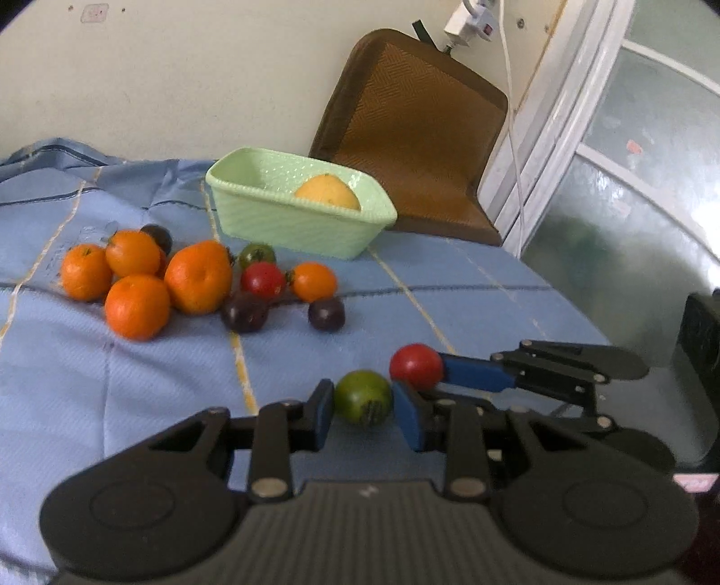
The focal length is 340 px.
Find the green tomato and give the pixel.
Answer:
(362,396)

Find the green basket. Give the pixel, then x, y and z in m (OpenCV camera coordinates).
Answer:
(288,224), at (-0.065, -0.069, 0.263)

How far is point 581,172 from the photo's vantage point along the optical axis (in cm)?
50.3

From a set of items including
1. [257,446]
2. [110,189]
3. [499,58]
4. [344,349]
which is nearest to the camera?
[257,446]

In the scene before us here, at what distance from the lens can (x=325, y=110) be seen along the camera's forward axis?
40.3cm

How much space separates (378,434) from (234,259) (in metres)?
0.161

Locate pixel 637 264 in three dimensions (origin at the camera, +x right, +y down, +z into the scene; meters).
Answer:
(0.471, -0.078, 0.444)

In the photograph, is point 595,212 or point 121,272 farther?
point 595,212

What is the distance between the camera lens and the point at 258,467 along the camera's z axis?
0.066 m

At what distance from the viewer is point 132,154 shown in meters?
0.309

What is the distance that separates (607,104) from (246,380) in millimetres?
715

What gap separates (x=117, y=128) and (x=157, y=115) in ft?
0.178

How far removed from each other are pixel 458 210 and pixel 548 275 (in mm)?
229

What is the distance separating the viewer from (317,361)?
19.1cm

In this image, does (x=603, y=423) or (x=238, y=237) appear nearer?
(x=603, y=423)

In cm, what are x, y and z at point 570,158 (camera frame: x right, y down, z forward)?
(38.5, -28.7, 50.6)

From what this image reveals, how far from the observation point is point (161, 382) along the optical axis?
0.138 metres

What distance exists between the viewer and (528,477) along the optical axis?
57 millimetres

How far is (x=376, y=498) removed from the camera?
5.4cm
